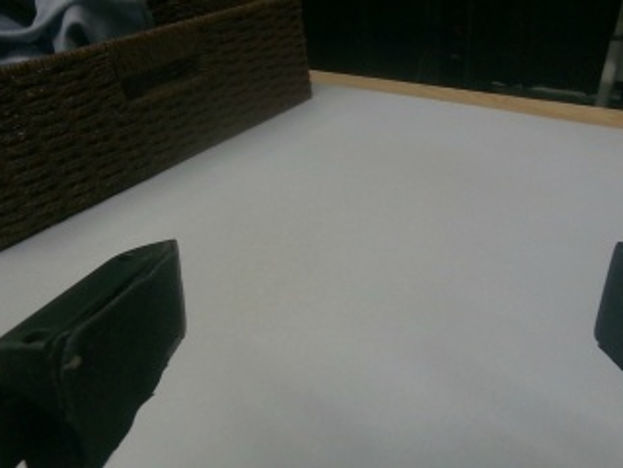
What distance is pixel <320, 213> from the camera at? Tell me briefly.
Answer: 324 mm or so.
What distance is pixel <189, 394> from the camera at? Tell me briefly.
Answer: 215 mm or so.
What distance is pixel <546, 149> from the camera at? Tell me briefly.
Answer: 351 mm or so.
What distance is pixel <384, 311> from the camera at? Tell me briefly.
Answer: 236 mm or so.
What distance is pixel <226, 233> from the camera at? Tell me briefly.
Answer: 322 mm or so.
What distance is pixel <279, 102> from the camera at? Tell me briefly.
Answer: 497 mm or so.
